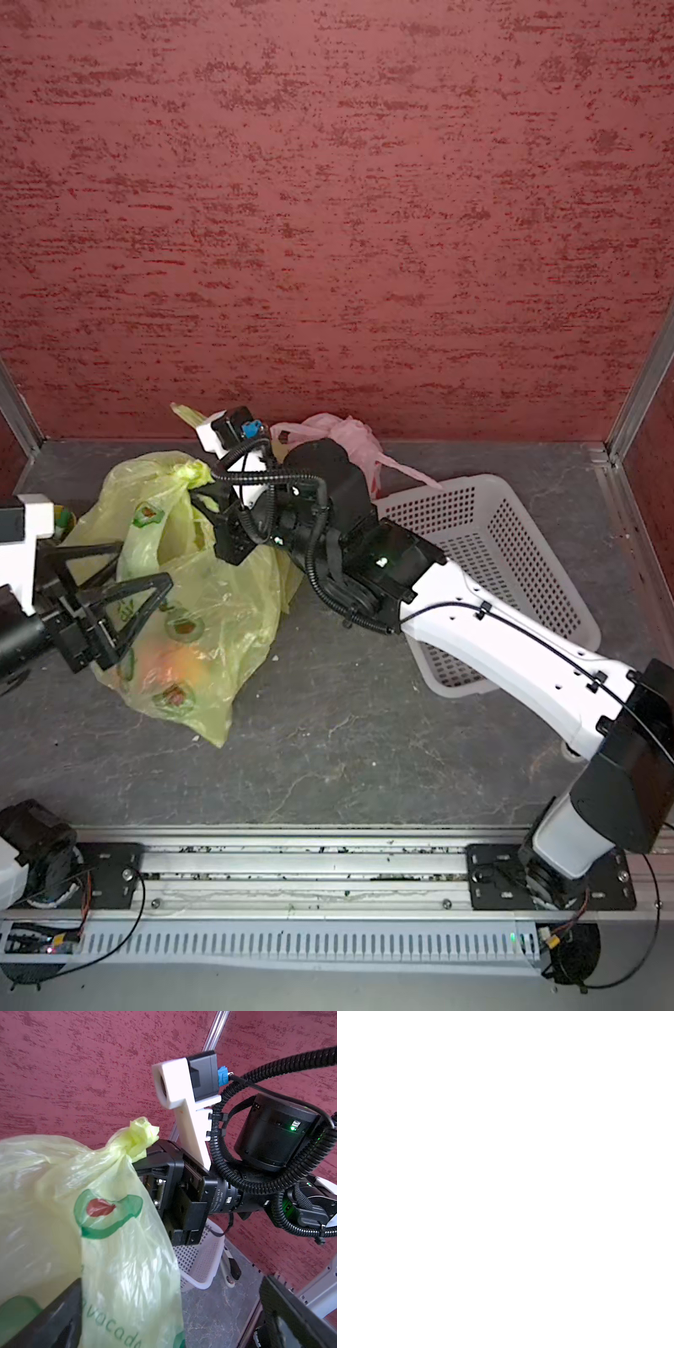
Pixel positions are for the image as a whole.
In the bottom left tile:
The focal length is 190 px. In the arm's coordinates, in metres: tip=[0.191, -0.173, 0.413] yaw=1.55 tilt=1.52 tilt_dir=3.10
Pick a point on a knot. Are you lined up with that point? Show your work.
Knot: pixel (140, 1139)
Spot straight below the gripper: (172, 1288)
Offset right in the picture ~ -0.040 m
Offset up in the picture ~ 0.064 m
Picture right, in the arm's axes = (cos(yaw), sin(yaw)) = (cos(1.55), sin(1.55)) = (0.021, 1.000)
Picture up, in the arm's axes = (-sin(yaw), cos(yaw)) = (-1.000, 0.021)
Move = offset right * picture right + offset up * picture up = -0.040 * (0.021, 1.000) + 0.064 * (-1.000, 0.021) = (-0.065, -0.039) m
New position = tip + move = (0.191, -0.173) + (-0.065, -0.039) = (0.126, -0.212) m
Length of the move = sqrt((-0.065)**2 + (-0.039)**2) = 0.076 m
Lined up (within 0.02 m)? 0.076 >= 0.02, so no
